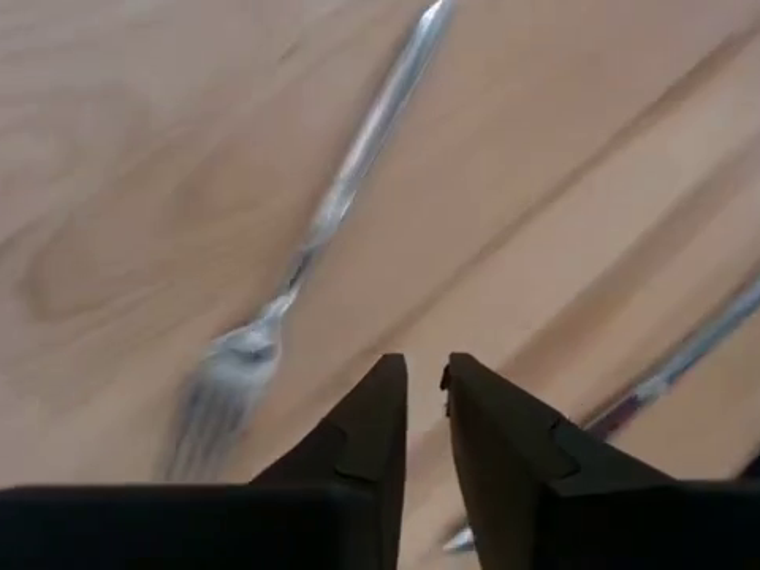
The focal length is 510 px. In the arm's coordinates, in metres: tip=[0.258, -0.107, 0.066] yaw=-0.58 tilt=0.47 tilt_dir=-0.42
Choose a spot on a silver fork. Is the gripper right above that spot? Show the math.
Silver fork: pixel (296, 274)
Spot straight below the gripper: (318, 296)
Gap right in the image: about -0.006 m
Gap up in the image: about 0.008 m
Image right, in the arm's axes = (cos(yaw), sin(yaw)) = (cos(-0.58), sin(-0.58)) = (0.836, -0.548)
Image up, in the arm's axes = (-sin(yaw), cos(yaw)) = (0.548, 0.836)
Move = gap right * image right + gap up * image up = -0.006 * (0.836, -0.548) + 0.008 * (0.548, 0.836) = (-0.001, 0.010) m
Goal = tip + move = (0.258, -0.107) + (-0.001, 0.010) = (0.257, -0.097) m
Distance to move = sqrt((-0.001)^2 + 0.010^2) = 0.010 m
Lined up (within 0.02 m)? 0.010 < 0.02, so yes
